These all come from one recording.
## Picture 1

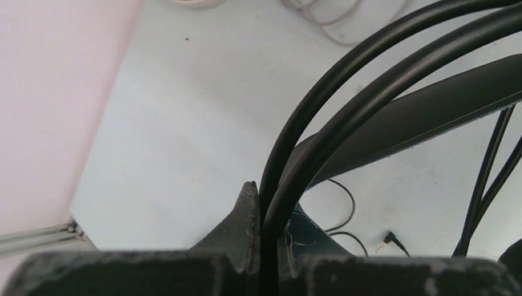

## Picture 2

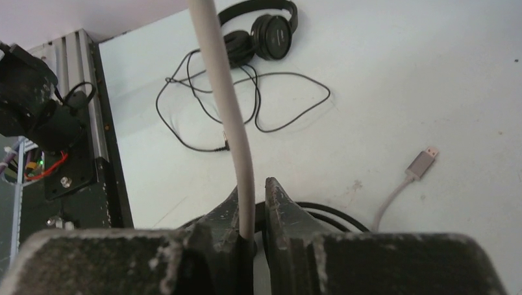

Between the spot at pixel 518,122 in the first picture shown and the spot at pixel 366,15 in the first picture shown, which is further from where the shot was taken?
I'd go with the spot at pixel 366,15 in the first picture shown.
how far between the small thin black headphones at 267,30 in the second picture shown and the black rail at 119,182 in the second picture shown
It's about 12.2 inches.
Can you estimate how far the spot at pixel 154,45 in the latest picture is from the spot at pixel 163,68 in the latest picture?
Around 2.9 inches, point to point.
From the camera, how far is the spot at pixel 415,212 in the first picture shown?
I'd say 14.6 inches.
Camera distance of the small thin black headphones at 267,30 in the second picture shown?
Estimated at 16.3 inches.
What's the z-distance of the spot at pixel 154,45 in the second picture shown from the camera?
It's 21.1 inches away.
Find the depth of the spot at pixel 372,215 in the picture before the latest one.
It's about 15.6 inches away.
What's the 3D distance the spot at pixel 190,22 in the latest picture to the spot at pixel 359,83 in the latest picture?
Best guess: 14.0 inches.
